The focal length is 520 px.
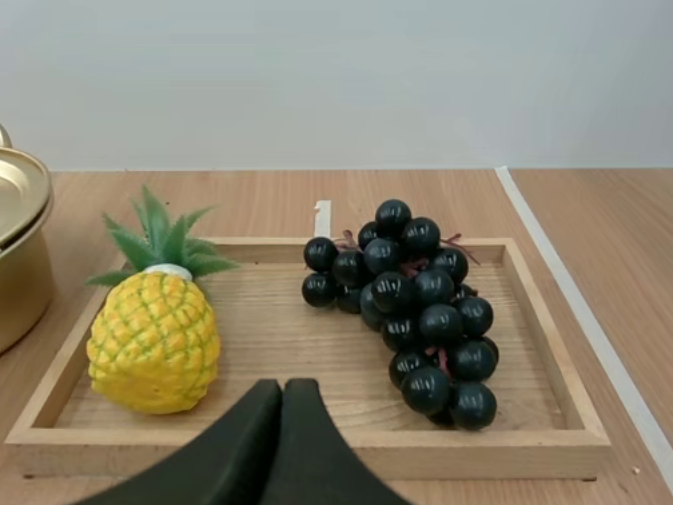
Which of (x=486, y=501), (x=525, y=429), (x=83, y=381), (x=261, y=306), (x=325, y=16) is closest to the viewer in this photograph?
(x=486, y=501)

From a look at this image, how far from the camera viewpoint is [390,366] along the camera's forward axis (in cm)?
24.8

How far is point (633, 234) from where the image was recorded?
0.392m

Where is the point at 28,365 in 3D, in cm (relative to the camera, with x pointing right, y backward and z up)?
(-17.2, -28.9, -6.3)

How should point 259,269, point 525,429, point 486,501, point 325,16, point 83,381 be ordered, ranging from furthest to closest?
point 325,16 > point 259,269 > point 83,381 > point 525,429 > point 486,501

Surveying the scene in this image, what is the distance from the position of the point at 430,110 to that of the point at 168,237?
0.871 ft

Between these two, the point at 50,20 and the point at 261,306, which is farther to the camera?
the point at 50,20

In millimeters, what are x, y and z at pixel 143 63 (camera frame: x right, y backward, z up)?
(-160, -431, 157)

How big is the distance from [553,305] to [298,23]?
28.6 cm

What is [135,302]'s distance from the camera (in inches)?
9.08

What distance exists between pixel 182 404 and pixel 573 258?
28.2cm

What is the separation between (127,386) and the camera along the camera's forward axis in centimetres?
22.0

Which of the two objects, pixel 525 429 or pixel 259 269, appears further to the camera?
pixel 259 269

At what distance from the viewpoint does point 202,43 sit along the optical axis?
421mm

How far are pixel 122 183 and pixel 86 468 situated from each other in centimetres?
29.5

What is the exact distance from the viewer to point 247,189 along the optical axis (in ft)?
1.499

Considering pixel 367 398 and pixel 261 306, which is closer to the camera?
pixel 367 398

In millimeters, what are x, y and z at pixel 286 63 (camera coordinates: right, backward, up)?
(-41, -430, 156)

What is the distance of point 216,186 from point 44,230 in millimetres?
140

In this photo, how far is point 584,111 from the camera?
1.487 feet

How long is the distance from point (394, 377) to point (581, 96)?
0.336 metres

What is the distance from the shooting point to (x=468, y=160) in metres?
0.480

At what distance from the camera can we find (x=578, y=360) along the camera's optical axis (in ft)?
0.946
